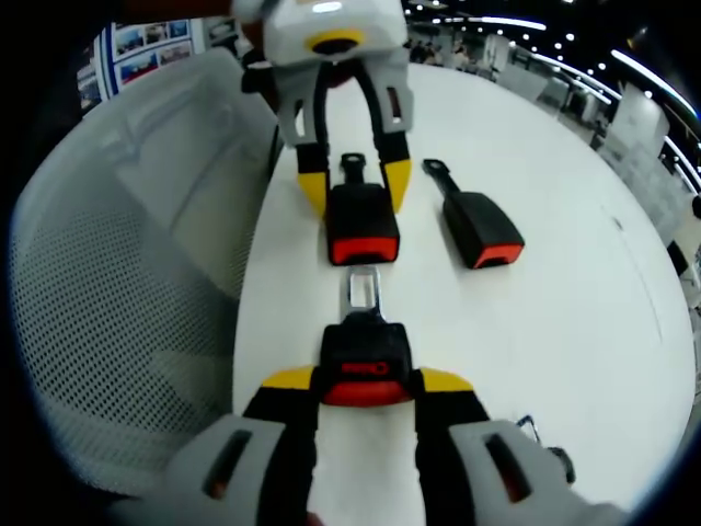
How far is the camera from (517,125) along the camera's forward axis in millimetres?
411

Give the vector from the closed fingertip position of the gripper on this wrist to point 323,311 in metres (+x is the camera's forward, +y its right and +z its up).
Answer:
(0.025, -0.027, 0.033)

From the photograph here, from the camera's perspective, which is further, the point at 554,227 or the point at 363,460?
the point at 554,227

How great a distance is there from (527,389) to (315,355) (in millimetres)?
149

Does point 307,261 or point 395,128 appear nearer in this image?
point 395,128

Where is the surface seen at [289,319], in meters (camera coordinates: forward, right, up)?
(0.147, -0.046, -0.034)

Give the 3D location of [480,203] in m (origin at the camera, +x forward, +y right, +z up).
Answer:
(0.170, 0.102, 0.055)

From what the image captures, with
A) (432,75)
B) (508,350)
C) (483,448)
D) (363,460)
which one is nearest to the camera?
(483,448)

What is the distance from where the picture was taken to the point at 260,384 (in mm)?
123

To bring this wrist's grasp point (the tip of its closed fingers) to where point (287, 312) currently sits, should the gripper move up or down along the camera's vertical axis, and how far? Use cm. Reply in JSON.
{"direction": "up", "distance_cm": 3.2}

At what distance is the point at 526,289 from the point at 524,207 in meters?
0.119

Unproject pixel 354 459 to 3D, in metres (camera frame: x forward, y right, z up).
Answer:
(0.099, -0.002, -0.108)

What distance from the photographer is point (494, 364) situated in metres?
0.127

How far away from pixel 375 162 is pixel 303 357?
21.7cm

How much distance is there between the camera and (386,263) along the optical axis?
6.72 inches

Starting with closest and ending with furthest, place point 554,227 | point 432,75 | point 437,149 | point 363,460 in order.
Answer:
point 363,460
point 554,227
point 437,149
point 432,75

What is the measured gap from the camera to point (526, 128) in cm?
41.1

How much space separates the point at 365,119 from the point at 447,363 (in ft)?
1.208

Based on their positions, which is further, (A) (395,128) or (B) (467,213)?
(B) (467,213)

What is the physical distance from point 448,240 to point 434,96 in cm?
51.6

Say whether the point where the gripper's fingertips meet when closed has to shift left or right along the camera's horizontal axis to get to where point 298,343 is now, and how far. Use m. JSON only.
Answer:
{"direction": "left", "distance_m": 0.042}

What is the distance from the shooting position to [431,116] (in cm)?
35.6

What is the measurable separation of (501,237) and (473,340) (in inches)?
3.00

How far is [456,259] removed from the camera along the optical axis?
173 millimetres

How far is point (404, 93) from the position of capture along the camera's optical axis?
0.396 feet

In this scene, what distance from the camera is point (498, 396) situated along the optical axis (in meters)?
0.114

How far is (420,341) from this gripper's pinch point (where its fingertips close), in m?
0.041
